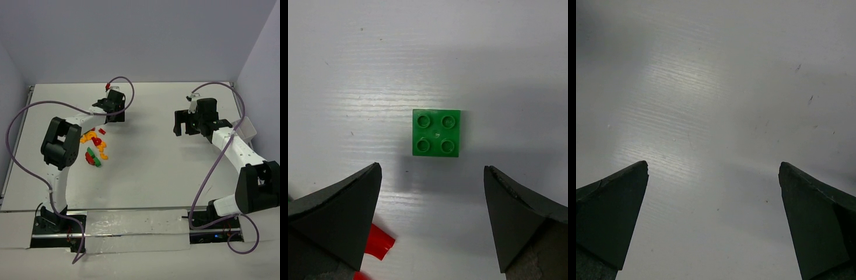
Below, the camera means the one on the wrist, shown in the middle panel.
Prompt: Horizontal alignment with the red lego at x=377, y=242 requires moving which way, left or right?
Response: left

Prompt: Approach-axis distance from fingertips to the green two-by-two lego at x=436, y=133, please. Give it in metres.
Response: 0.024 m

